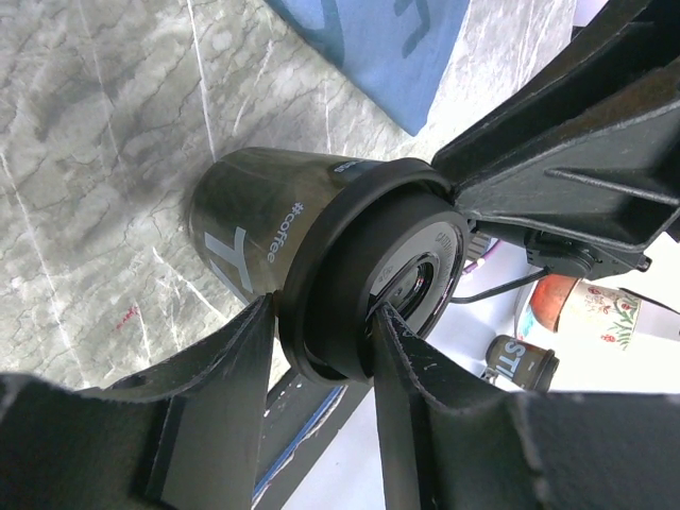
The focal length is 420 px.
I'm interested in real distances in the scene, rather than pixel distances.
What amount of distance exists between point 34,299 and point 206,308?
0.265 feet

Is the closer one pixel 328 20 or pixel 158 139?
pixel 158 139

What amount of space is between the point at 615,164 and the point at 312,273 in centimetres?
11.6

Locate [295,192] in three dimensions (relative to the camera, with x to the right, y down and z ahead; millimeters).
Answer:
(-15, -22, 143)

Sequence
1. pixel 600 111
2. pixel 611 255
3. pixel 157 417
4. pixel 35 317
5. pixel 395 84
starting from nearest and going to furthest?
pixel 157 417, pixel 600 111, pixel 35 317, pixel 395 84, pixel 611 255

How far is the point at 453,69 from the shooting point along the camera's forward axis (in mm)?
318

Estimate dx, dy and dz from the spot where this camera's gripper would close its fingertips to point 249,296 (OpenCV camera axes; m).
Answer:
(-0.029, -0.002, 0.013)

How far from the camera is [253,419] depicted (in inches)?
4.30

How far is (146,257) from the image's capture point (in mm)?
185

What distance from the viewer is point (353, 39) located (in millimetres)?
209

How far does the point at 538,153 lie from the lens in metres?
0.14

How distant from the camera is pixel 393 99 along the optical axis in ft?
0.84

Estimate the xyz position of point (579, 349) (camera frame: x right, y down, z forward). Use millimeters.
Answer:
(438, 166, 751)

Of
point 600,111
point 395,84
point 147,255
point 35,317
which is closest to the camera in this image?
point 600,111

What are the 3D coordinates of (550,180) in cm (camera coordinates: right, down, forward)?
(7.6, -2.8, 14.9)

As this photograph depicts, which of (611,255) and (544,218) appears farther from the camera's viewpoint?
(611,255)

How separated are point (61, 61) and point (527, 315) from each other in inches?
29.77

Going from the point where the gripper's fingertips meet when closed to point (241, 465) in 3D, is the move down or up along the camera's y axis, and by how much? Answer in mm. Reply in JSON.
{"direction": "down", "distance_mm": 31}

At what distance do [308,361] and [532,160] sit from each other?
10.2 cm

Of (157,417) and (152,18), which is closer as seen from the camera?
(157,417)

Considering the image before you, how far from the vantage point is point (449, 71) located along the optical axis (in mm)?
316

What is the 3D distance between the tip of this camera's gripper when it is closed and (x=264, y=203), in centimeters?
4.3

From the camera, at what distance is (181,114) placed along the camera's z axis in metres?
0.17

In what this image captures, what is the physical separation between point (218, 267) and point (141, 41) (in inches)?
3.53

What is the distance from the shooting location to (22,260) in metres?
0.15

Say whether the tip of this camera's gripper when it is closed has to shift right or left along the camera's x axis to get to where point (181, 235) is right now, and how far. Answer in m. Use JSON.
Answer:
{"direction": "left", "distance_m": 0.068}

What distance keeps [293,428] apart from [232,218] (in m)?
0.23
